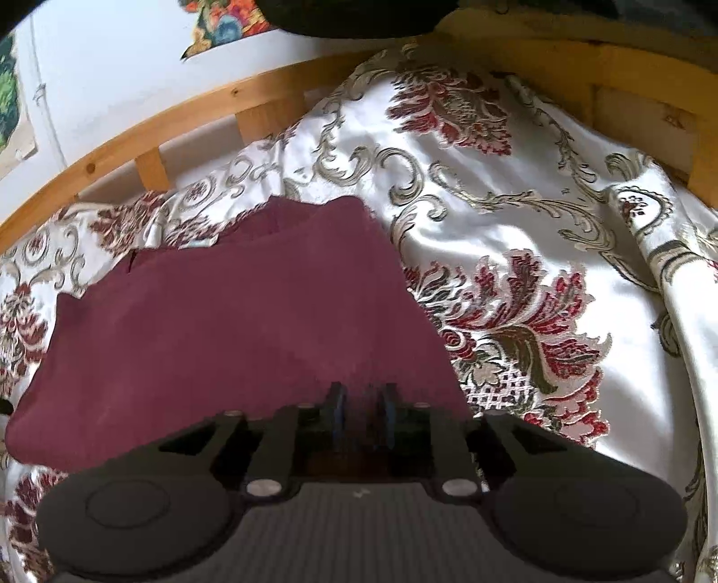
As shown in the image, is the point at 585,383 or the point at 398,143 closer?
the point at 585,383

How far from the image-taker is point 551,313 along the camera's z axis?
0.541 ft

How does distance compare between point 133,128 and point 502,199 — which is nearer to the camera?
point 502,199

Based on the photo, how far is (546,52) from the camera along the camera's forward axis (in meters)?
0.27

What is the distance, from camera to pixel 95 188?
1.361 ft

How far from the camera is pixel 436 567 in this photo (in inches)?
1.41

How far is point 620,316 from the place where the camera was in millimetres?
137

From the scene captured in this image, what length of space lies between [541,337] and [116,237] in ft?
1.86

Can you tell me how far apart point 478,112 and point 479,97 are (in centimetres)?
3.0

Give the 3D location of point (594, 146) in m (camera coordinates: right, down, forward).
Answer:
(0.219, -0.156, 0.230)

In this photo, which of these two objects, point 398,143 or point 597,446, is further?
point 398,143

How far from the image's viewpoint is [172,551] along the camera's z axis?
0.114ft

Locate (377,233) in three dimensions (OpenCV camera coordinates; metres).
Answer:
(0.011, -0.061, 0.256)

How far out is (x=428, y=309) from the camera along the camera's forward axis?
23.0 cm

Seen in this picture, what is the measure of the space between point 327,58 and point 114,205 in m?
0.45

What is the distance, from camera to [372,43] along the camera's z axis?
0.46 meters

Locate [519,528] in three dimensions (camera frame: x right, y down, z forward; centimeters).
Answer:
(2.6, 3.6, 4.2)

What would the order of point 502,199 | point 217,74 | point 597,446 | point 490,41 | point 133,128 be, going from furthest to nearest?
point 217,74 > point 133,128 > point 490,41 > point 502,199 > point 597,446

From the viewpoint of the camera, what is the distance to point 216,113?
427 millimetres

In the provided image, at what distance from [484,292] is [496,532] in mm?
181

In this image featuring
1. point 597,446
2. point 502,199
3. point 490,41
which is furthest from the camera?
point 490,41

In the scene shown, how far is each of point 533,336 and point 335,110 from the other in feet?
1.26

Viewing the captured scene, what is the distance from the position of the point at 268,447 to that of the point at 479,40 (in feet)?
1.83
